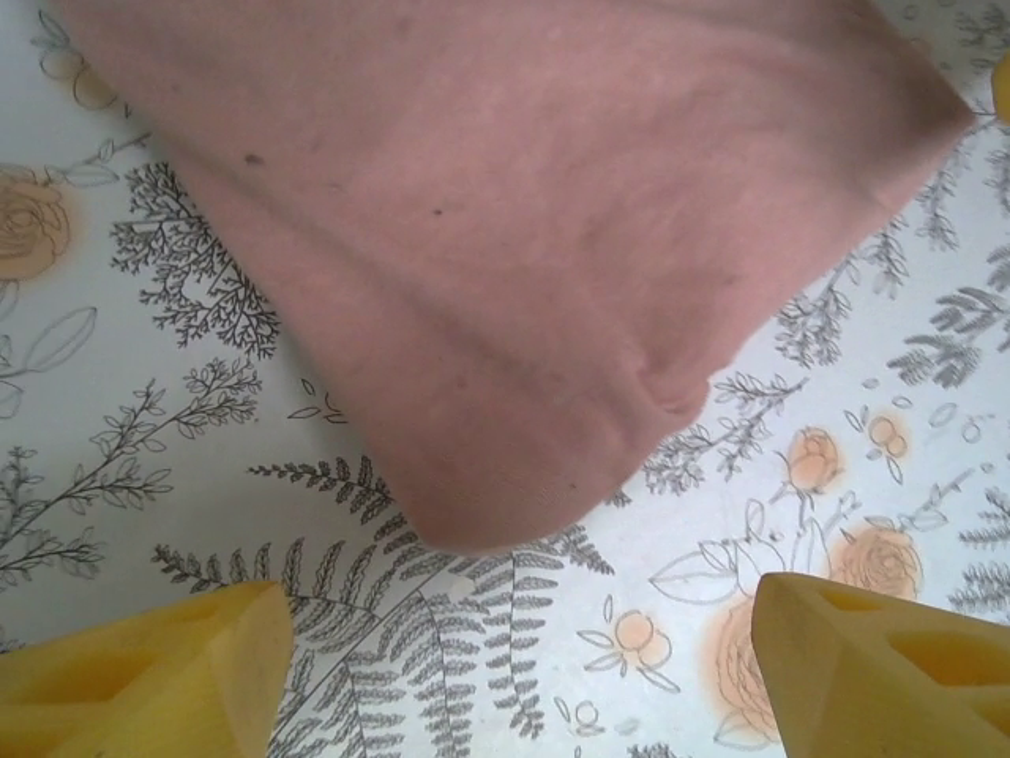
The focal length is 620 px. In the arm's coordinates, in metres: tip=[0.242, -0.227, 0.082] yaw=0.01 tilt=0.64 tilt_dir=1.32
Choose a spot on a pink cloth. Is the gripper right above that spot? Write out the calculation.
Pink cloth: at (521, 217)
Spot straight below the gripper: (477, 560)
Gap right in the image ≈ 0.010 m
Gap up in the image ≈ 0.084 m
Image right, in the arm's axes = (cos(yaw), sin(yaw)) = (cos(0.01), sin(0.01)) = (1.000, 0.010)
Image up, in the arm's axes = (-sin(yaw), cos(yaw)) = (-0.010, 1.000)
Move = gap right × image right + gap up × image up = 0.010 × (1.000, 0.010) + 0.084 × (-0.010, 1.000) = (0.009, 0.084) m
Target = tip + move = (0.242, -0.227) + (0.009, 0.084) = (0.251, -0.143) m
Distance to move = √(0.009² + 0.084²) = 0.084 m
Lined up (within 0.02 m)? 0.084 ≥ 0.02, so no
